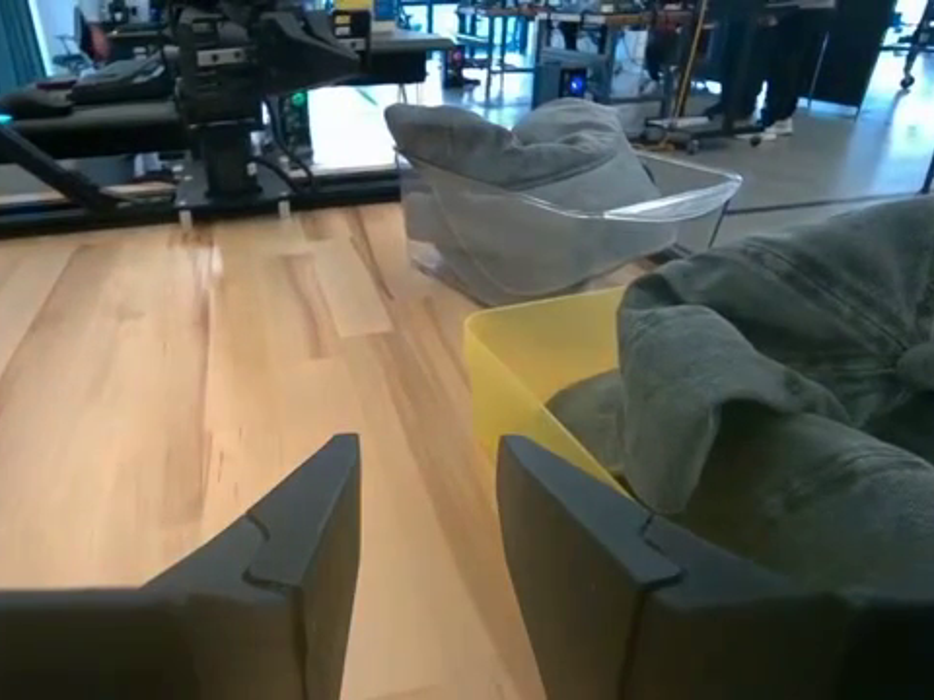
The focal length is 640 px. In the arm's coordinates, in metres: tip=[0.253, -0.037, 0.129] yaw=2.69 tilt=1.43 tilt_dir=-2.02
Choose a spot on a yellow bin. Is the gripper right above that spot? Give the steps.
Yellow bin: pixel (541, 343)
Where the gripper would land: below the image
Gap right in the image ≈ 0.081 m
Gap up in the image ≈ 0.226 m
Image right, in the arm's axes = (cos(yaw), sin(yaw)) = (cos(2.69), sin(2.69)) = (-0.900, 0.436)
Image up, in the arm's axes = (-sin(yaw), cos(yaw)) = (-0.436, -0.900)
Move = gap right × image right + gap up × image up = 0.081 × (-0.900, 0.436) + 0.226 × (-0.436, -0.900) = (-0.171, -0.168) m
Target = tip + move = (0.253, -0.037) + (-0.171, -0.168) = (0.082, -0.205) m
Length of the move = √((-0.171)² + (-0.168)²) = 0.240 m
Lined up (within 0.02 m)? 0.240 ≥ 0.02, so no
